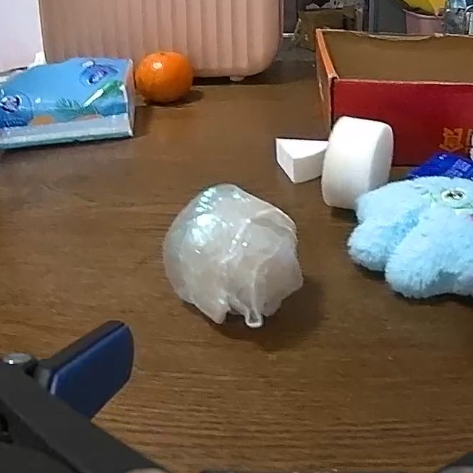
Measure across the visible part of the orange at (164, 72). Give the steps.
Real size ≈ 5.8 cm
Edge pixels: (164, 51), (164, 103)
Apparent size = 103 - 51 = 52 px
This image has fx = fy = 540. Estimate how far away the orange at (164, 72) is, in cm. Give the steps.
Depth = focal length · real size / apparent size = 540 · 5.8 / 52 = 60.2 cm
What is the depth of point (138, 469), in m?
0.06
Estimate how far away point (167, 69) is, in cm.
56.1
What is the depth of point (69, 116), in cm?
45.6
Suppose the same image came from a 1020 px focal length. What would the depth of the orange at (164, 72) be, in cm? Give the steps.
Depth = focal length · real size / apparent size = 1020 · 5.8 / 52 = 113.8 cm
